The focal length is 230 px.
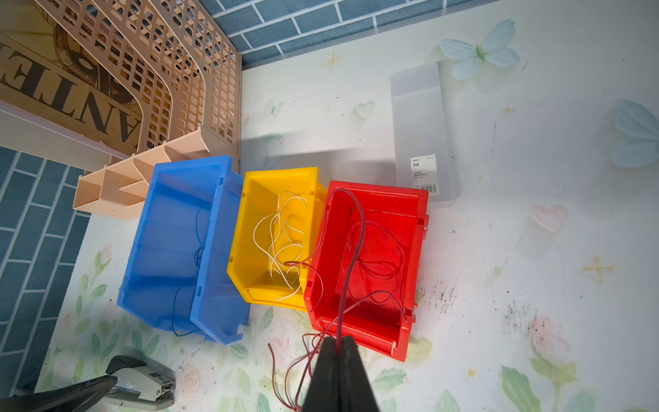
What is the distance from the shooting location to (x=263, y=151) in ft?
1.51

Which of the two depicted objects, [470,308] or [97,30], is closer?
[470,308]

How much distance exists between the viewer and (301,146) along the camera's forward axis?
43.2 centimetres

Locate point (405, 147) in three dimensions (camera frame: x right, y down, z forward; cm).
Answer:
(10.9, -9.2, 34.7)

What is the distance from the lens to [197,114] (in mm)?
497

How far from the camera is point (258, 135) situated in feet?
1.56

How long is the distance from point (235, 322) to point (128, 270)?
16.9cm

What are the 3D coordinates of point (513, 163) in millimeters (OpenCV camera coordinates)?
(243, -63, 310)

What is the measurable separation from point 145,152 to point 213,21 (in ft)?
0.93

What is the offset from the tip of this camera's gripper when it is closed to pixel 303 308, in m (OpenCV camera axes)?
(-0.041, 0.071, 0.223)

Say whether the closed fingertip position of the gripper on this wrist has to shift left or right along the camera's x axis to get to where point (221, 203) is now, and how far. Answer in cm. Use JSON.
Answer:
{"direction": "left", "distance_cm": 15.1}

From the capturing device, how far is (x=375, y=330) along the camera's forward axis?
280mm

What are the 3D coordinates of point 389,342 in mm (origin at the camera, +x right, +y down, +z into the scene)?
(65, 137, 265)

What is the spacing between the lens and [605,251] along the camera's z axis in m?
0.26

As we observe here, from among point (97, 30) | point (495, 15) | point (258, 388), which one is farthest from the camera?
point (97, 30)

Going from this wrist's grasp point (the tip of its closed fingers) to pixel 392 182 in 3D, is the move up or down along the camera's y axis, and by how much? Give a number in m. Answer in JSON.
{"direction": "up", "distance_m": 0.095}

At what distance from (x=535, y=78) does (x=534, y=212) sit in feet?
0.61

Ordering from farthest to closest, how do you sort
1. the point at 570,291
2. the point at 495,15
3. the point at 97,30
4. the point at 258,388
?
the point at 97,30
the point at 495,15
the point at 258,388
the point at 570,291

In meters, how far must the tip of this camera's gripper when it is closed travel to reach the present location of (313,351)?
0.27

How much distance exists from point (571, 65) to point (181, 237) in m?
0.64

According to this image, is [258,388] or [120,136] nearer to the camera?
[258,388]

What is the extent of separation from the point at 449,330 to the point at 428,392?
72 millimetres

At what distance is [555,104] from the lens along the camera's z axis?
1.024ft

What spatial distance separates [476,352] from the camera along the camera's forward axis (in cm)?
27.1

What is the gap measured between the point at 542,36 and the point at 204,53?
561 mm

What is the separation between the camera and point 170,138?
0.42 metres

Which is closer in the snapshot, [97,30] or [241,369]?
[241,369]
